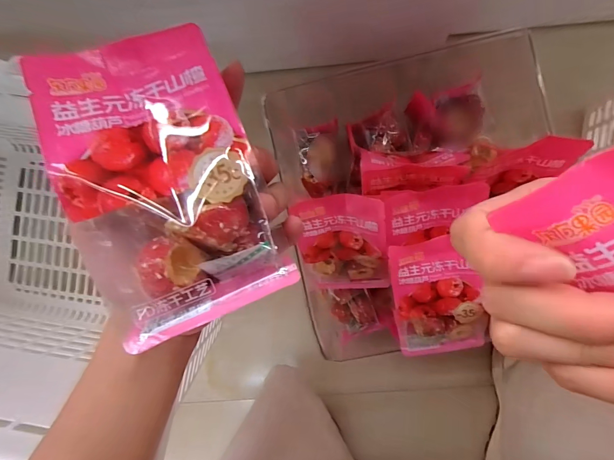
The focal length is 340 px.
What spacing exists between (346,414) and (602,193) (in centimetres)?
46.7

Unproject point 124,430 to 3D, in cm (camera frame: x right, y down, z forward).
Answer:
(-11.2, 12.3, 21.9)

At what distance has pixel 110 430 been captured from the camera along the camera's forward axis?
218 mm

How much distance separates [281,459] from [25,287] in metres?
0.465

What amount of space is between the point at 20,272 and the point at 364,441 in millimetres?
551

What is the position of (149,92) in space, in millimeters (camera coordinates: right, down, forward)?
(-72, -64, 161)

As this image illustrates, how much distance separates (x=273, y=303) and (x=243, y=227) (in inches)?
14.47

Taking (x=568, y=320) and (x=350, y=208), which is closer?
(x=568, y=320)

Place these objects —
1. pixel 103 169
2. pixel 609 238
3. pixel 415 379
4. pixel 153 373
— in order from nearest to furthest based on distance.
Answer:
pixel 609 238
pixel 103 169
pixel 153 373
pixel 415 379

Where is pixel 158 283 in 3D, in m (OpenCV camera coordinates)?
(-0.063, 0.022, 0.150)

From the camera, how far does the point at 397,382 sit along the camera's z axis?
467 millimetres

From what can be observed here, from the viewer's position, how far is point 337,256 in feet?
1.045

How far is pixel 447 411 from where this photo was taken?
17.67 inches

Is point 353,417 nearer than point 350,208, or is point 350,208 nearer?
point 350,208

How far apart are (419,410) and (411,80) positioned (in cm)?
41.9

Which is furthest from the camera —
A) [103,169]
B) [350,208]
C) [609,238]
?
[350,208]

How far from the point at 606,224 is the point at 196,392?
1.621ft

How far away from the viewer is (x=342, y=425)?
47.6 cm

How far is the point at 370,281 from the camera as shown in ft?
1.202

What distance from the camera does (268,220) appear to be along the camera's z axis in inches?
6.27

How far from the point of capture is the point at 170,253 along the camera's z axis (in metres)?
0.153

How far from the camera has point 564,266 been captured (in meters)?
0.098

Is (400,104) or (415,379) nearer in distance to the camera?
(400,104)
